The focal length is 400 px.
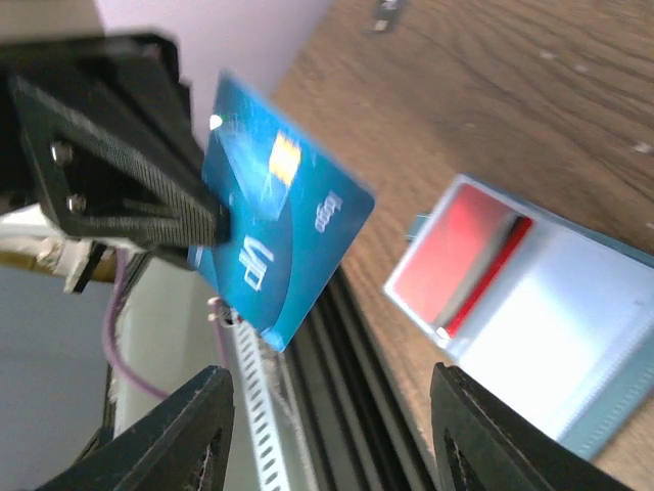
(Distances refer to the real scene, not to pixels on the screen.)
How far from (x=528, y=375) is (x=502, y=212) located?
9.1 cm

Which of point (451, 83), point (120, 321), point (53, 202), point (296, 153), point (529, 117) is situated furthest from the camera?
point (120, 321)

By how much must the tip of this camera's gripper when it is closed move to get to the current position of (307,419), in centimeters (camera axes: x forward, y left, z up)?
(23.1, 1.6, -10.9)

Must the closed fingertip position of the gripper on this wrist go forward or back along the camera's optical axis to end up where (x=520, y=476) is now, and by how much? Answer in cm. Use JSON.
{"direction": "back", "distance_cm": 3.9}

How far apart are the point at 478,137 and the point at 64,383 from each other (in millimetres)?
3539

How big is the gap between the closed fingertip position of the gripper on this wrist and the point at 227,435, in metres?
0.028

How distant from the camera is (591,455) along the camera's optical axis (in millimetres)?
179

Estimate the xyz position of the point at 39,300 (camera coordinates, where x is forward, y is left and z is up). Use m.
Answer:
(3.264, 2.364, -0.453)

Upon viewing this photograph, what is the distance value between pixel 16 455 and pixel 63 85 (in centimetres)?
338.6

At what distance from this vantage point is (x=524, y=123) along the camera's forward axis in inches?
10.12

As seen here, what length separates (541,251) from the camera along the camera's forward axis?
21.4 centimetres

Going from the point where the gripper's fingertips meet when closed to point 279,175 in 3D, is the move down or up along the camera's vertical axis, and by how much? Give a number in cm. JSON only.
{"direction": "up", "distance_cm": 5.3}

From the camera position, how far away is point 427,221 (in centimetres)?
26.9

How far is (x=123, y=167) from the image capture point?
0.431 feet

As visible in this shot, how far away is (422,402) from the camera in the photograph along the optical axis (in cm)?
25.4

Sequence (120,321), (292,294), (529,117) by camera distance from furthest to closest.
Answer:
(120,321)
(529,117)
(292,294)

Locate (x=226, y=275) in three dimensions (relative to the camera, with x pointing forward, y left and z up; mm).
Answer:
(144, 36, -11)

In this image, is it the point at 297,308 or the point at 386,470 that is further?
the point at 386,470

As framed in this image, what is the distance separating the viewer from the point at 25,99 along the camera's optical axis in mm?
127

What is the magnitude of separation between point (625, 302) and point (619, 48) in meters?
0.149

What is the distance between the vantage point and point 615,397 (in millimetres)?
175

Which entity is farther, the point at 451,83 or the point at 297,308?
the point at 451,83

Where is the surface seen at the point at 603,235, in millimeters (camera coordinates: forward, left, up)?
(201, -142, 5)

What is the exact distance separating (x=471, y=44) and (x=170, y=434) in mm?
343

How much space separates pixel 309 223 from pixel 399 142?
0.258m

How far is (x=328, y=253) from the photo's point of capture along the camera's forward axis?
11.1 cm

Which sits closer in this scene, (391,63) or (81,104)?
(81,104)
